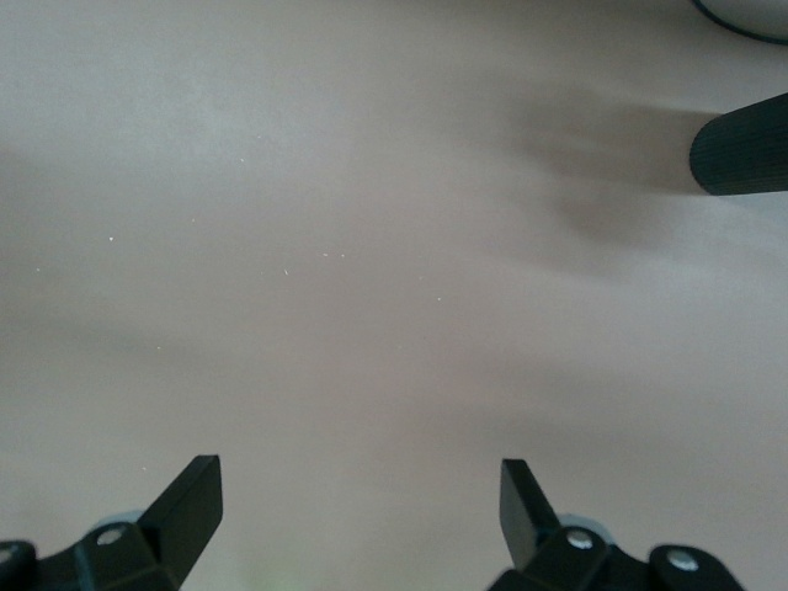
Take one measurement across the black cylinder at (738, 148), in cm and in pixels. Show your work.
Real span: about 8.6 cm
Endpoints: (738, 110), (738, 193)
Apparent span = 193 - 110 = 83 px
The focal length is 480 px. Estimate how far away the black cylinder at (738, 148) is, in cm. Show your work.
Depth = focal length * real span / apparent span = 480 * 8.6 / 83 = 49.7 cm
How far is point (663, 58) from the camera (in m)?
0.55
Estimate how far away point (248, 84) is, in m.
0.55
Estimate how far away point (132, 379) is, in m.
0.61
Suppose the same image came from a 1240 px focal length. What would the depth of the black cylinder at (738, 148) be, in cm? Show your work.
Depth = focal length * real span / apparent span = 1240 * 8.6 / 83 = 128.5 cm
